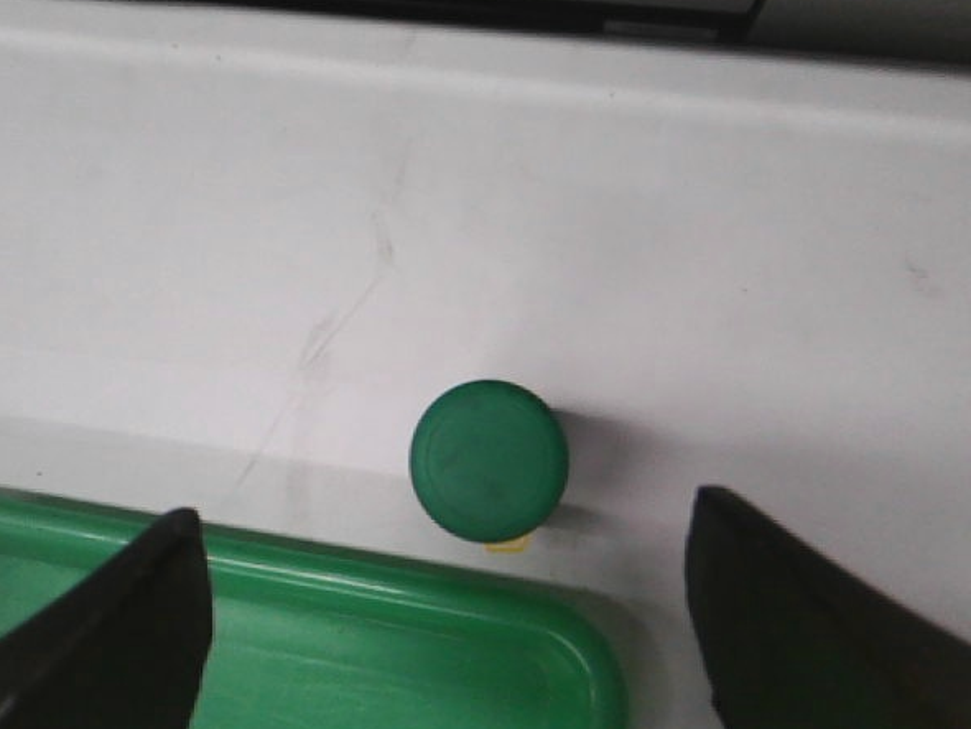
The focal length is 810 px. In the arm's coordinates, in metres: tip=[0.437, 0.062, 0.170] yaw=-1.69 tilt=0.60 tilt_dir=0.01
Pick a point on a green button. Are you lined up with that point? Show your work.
Green button: pixel (489, 451)
Spot straight below the gripper: (488, 547)
Gap right in the picture ≈ 0.001 m
Gap up in the picture ≈ 0.022 m
Picture right, in the arm's axes = (cos(yaw), sin(yaw)) = (cos(-1.69), sin(-1.69)) = (-0.119, -0.993)
Picture up, in the arm's axes = (-sin(yaw), cos(yaw)) = (0.993, -0.119)
Move = gap right × picture right + gap up × picture up = 0.001 × (-0.119, -0.993) + 0.022 × (0.993, -0.119) = (0.022, -0.004) m
New position = tip + move = (0.437, 0.062) + (0.022, -0.004) = (0.459, 0.058) m
Distance to move = √(0.022² + (-0.004)²) = 0.022 m
Lined up (within 0.02 m)? 0.022 ≥ 0.02, so no
